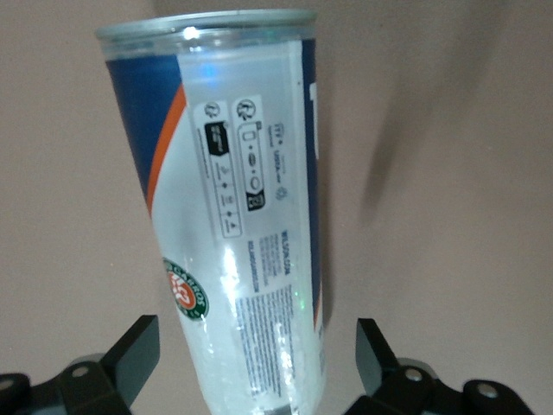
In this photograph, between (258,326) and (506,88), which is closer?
(258,326)

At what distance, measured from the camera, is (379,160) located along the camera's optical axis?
179mm

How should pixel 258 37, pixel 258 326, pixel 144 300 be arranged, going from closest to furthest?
pixel 258 37
pixel 258 326
pixel 144 300

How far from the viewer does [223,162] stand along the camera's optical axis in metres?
0.10

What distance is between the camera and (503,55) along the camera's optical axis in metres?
0.15

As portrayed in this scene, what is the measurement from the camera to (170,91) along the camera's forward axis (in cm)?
9.5

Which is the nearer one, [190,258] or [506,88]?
[190,258]

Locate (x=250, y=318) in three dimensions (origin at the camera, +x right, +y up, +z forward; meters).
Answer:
(-0.012, -0.043, 0.134)

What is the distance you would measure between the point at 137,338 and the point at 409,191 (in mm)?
153

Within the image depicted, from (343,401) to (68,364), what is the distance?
220mm

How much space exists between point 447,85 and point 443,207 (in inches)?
2.65

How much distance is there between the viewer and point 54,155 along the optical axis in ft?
0.58

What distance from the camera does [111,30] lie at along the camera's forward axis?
0.310 ft

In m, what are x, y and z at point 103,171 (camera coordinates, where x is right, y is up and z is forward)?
(-0.096, 0.022, 0.182)

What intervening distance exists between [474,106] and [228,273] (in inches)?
5.70

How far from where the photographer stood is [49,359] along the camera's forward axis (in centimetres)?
25.2

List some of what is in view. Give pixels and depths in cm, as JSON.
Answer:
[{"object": "Roland-Garros-badged can", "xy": [245, 233], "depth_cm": 11.6}]

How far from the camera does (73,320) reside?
0.767 ft
